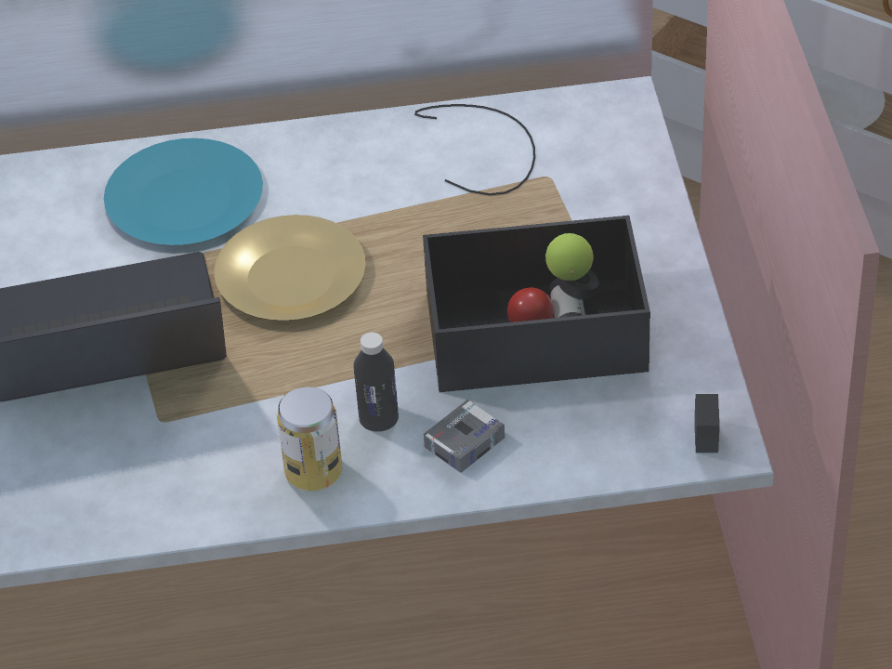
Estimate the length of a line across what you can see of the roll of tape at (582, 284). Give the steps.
Real size: about 5.5 cm
Edge pixels: (563, 290), (598, 281)
Apparent size = sqrt((598 - 563)^2 + (290 - 281)^2) = 36 px
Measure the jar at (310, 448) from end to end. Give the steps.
Real size: about 14.6 cm
Edge pixels: (302, 387), (316, 489)
Apparent size = sqrt((316 - 302)^2 + (489 - 387)^2) = 103 px
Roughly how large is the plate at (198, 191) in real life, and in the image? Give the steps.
Real size: about 24.4 cm
Edge pixels: (104, 191), (261, 191)
Apparent size = 261 - 104 = 157 px
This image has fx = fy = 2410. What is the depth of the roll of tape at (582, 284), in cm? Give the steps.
Distance = focal length * real size / apparent size = 2410 * 5.5 / 36 = 368.2 cm
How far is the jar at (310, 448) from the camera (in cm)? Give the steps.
Distance = focal length * real size / apparent size = 2410 * 14.6 / 103 = 341.6 cm
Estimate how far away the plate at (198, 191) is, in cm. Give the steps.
Distance = focal length * real size / apparent size = 2410 * 24.4 / 157 = 374.5 cm
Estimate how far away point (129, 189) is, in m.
3.737
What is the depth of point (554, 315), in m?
3.477
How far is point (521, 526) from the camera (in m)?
4.350
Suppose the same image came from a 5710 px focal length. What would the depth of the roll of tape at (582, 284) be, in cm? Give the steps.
Distance = focal length * real size / apparent size = 5710 * 5.5 / 36 = 872.4 cm
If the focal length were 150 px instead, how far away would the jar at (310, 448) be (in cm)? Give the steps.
Distance = focal length * real size / apparent size = 150 * 14.6 / 103 = 21.3 cm
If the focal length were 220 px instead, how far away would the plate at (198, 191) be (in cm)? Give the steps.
Distance = focal length * real size / apparent size = 220 * 24.4 / 157 = 34.2 cm
